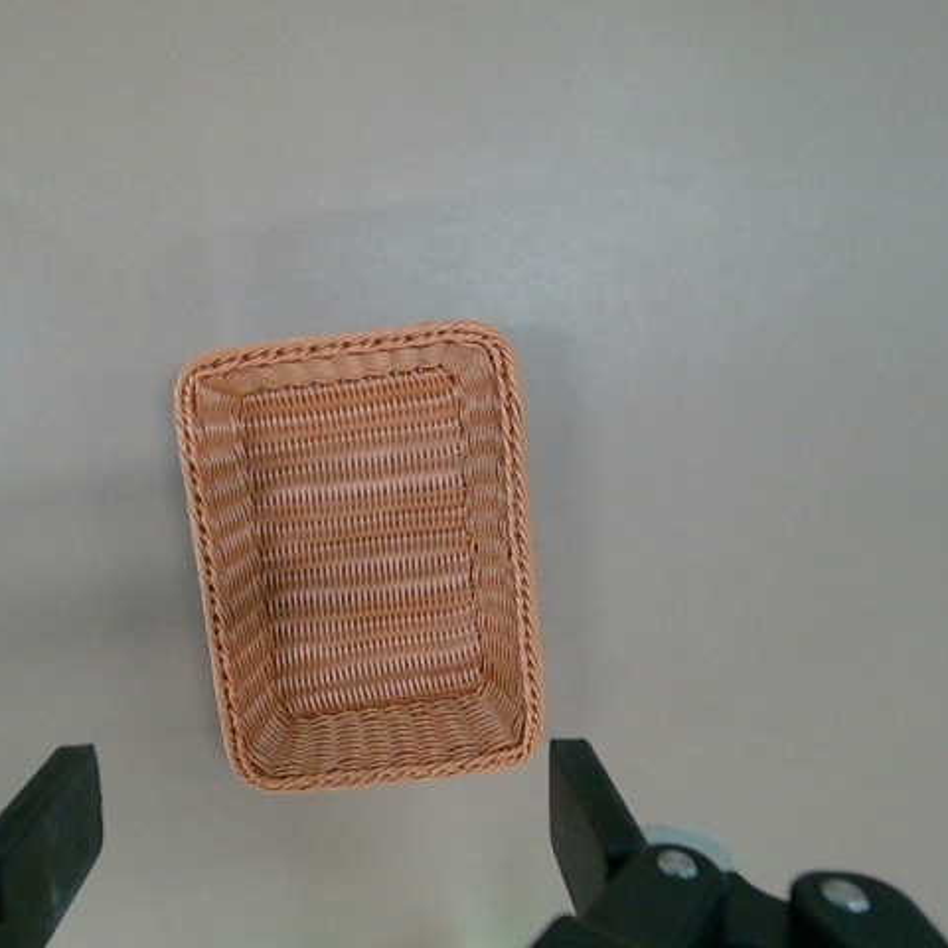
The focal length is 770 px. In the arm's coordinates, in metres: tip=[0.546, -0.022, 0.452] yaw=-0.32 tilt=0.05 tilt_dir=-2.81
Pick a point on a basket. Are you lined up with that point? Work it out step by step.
Basket: at (356, 463)
Where the gripper would land: (379, 471)
Offset right in the image ~ -0.018 m
Offset up in the image ~ 0.007 m
Image right, in the arm's axes = (cos(yaw), sin(yaw)) = (cos(-0.32), sin(-0.32)) = (0.949, -0.315)
Image up, in the arm's axes = (-sin(yaw), cos(yaw)) = (0.315, 0.949)
Move = offset right * image right + offset up * image up = -0.018 * (0.949, -0.315) + 0.007 * (0.315, 0.949) = (-0.015, 0.012) m
Target = tip + move = (0.546, -0.022) + (-0.015, 0.012) = (0.531, -0.010) m
Distance to move = sqrt((-0.015)**2 + 0.012**2) = 0.019 m
Lined up (within 0.02 m)? 0.019 < 0.02, so yes
